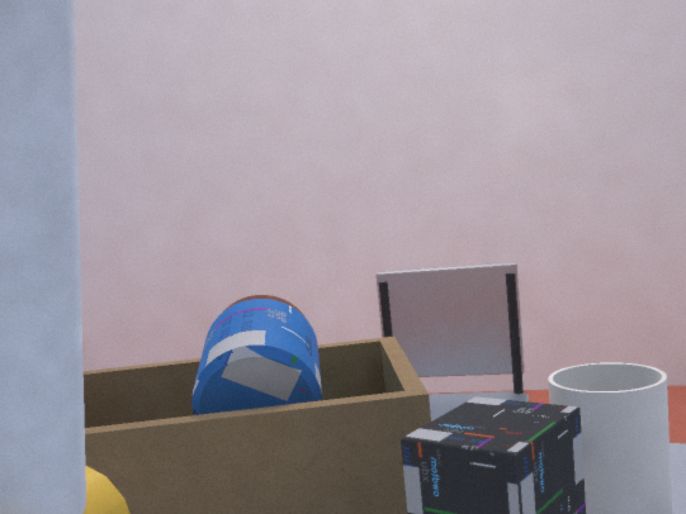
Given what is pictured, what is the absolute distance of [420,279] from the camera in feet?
7.559

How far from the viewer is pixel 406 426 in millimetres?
498

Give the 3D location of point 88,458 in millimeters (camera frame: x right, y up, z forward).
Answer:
(-162, -129, 490)

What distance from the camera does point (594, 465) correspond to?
506 millimetres

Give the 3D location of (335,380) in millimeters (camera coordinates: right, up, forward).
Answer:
(-7, -110, 682)

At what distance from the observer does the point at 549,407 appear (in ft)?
1.355

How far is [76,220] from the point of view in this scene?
319 millimetres

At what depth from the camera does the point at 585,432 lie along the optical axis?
0.507 meters

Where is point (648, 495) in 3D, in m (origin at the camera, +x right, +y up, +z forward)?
(0.205, -0.160, 0.503)

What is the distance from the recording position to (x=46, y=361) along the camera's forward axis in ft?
1.012

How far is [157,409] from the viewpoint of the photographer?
2.221 feet

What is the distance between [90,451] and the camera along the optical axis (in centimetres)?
48.9
